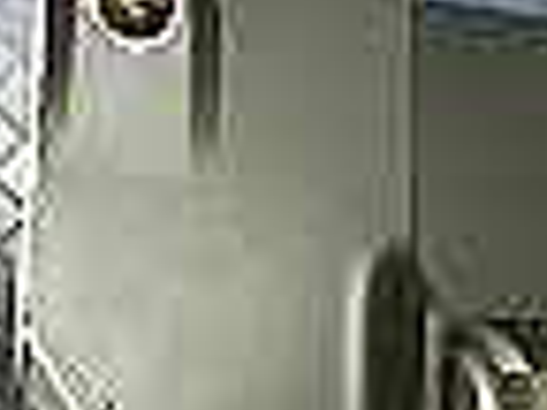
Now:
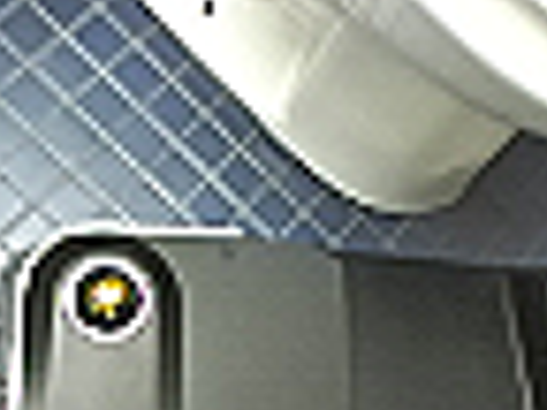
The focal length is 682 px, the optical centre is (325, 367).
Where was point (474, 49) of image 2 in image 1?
out of view
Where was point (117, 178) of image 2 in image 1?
out of view
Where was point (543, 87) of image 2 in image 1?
out of view
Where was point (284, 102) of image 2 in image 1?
out of view
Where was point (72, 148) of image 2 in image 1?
out of view
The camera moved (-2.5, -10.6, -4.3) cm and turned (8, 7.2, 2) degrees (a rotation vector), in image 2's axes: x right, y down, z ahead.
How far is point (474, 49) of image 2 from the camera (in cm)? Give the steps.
Match in image 1: out of view, so can't triangulate
Estimated depth ≈ 44.3 cm
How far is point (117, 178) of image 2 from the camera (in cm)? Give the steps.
Match in image 1: out of view, so can't triangulate
Estimated depth ≈ 73.4 cm
